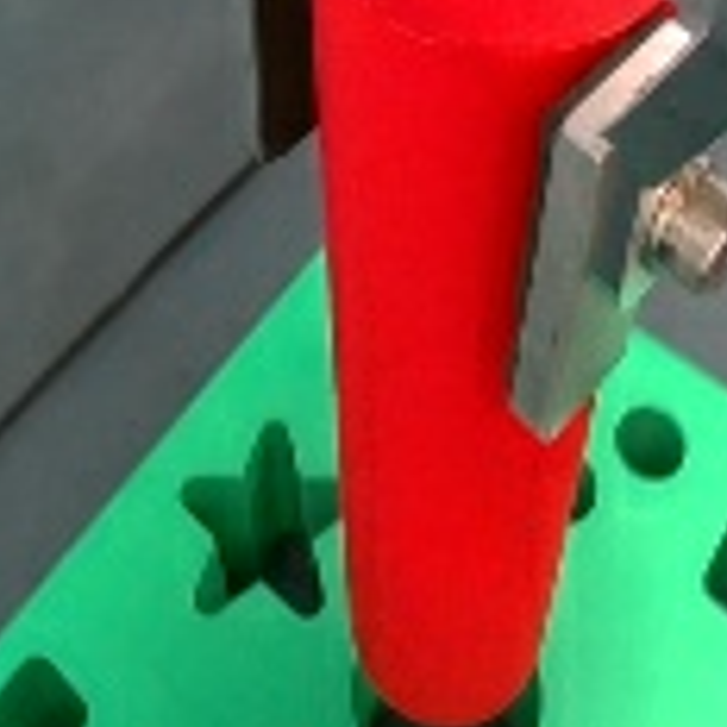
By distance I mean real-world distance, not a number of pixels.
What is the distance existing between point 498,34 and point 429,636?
0.105 meters

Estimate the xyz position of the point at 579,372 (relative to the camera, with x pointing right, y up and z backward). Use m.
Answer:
(0.031, -0.001, -0.139)

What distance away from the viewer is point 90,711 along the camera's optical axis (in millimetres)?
272

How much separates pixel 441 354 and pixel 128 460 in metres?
0.244

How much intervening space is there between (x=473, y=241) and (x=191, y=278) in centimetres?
29.2

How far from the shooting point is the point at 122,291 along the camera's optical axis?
0.411 metres

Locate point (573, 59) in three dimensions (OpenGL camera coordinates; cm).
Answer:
(2.6, 2.9, -12.5)

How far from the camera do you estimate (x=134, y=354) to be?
40.1 centimetres

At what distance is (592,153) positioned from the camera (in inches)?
4.53

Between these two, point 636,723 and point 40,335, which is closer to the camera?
point 636,723

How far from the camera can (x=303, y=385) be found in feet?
1.069

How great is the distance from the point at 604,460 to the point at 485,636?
0.118 metres

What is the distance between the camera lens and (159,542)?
298 mm

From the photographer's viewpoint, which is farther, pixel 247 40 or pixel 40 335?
pixel 40 335

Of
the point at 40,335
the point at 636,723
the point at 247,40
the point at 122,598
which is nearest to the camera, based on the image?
the point at 247,40

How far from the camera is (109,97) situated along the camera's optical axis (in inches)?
16.15

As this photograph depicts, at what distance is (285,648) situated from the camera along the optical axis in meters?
0.279

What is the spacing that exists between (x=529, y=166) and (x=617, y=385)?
7.72 inches

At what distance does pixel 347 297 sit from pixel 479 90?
0.043 m

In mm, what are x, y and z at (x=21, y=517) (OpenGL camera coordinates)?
(-128, -43, -365)

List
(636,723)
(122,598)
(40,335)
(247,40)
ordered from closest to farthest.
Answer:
(247,40) < (636,723) < (122,598) < (40,335)

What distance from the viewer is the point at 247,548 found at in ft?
1.087
